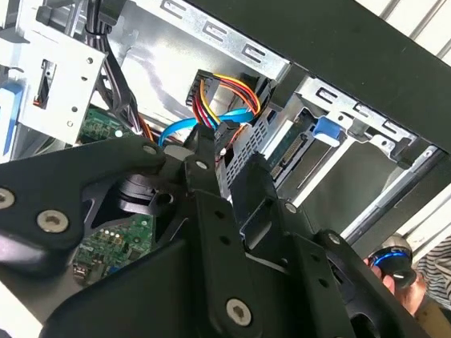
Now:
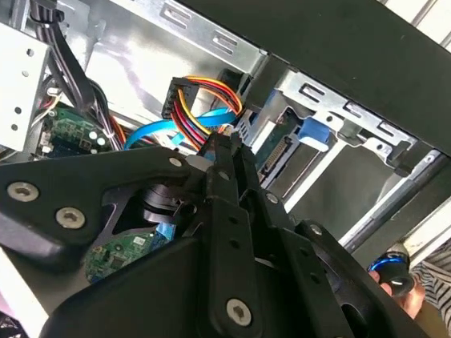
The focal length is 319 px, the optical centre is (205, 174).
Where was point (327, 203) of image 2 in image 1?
[335, 196]
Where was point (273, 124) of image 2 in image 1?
[291, 123]
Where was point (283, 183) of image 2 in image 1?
[299, 175]
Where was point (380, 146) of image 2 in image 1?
[384, 143]
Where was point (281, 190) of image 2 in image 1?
[296, 181]
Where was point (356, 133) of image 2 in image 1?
[363, 131]
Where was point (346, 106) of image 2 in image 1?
[355, 107]
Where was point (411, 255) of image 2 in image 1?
[414, 250]
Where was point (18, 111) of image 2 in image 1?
[75, 110]
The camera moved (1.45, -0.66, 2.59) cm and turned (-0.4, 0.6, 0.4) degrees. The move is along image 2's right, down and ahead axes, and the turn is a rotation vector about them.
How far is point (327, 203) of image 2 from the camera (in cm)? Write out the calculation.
In image 1: (335, 196)
Lens distortion: small
Corrected for the turn = (335, 196) rotated by (0.4, -0.6, -0.4) degrees = (331, 193)
Shift in y = 193 - 203 = -10 px
Pixels from centre = 193 - 174 = 19 px
Depth = (focal length × move down - pixels from centre × move ahead) / shift = (319 × (-0.66) - 19 × 2.59) / (-10) = (-210.54 - 49.21) / (-10) = -259.75 / (-10) = 26.0 cm
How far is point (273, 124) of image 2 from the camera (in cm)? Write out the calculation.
In image 1: (291, 123)
Lens distortion: small
Corrected for the turn = (291, 123) rotated by (0.4, -0.6, -0.4) degrees = (287, 120)
Shift in x = 287 - 273 = 14 px
Pixels from centre = 287 - 205 = 82 px
Depth = (focal length × move right - pixels from centre × move ahead) / shift = (319 × 1.45 - 82 × 2.59) / 14 = (462.55 - 212.38) / 14 = 250.17 / 14 = 17.9 cm
